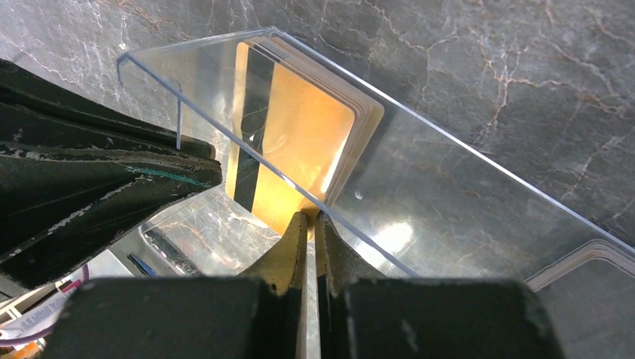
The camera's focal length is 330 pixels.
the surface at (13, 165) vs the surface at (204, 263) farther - The surface at (204, 263).
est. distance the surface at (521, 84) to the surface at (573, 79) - 12 mm.
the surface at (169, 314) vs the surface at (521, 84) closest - The surface at (169, 314).
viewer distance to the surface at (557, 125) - 95 mm.
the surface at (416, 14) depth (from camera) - 101 mm.
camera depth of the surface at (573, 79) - 88 mm.
